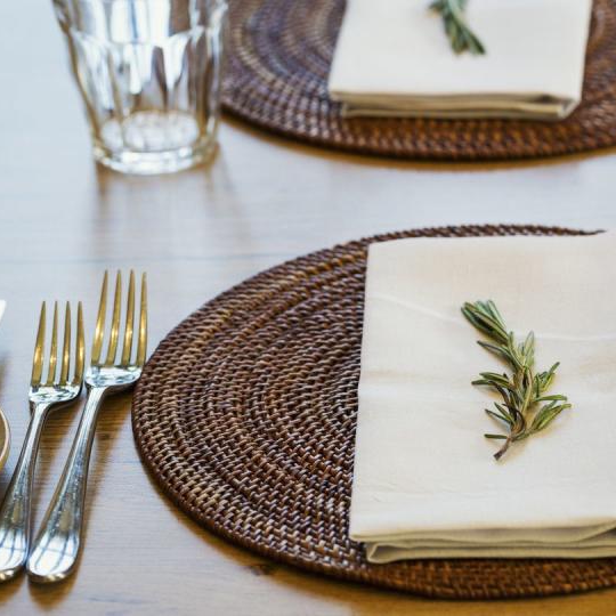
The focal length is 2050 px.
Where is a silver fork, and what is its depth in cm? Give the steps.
Location: (75, 471)
Edge pixels: (46, 581), (142, 275)
Size in the image = sqrt((142 - 46)^2 + (581 - 275)^2) = 321 px
True size: about 14.8 cm
Depth = focal length * true size / size in the image = 2050 * 14.8 / 321 = 94.5 cm
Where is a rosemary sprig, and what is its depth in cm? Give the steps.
Location: (517, 383)
Edge pixels: (485, 301), (534, 434)
Size in the image = sqrt((534 - 485)^2 + (434 - 301)^2) = 142 px
True size: about 6.7 cm
Depth = focal length * true size / size in the image = 2050 * 6.7 / 142 = 96.7 cm
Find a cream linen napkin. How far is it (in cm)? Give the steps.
Location: (448, 419)
Edge pixels: (480, 556), (535, 238)
Size in the image = sqrt((535 - 480)^2 + (556 - 238)^2) = 323 px
True size: about 15.1 cm
Depth = focal length * true size / size in the image = 2050 * 15.1 / 323 = 95.8 cm
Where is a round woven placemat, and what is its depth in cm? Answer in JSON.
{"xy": [299, 420], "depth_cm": 98.5}
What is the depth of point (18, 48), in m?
1.399
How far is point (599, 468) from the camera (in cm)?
92.1
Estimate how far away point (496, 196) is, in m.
1.184
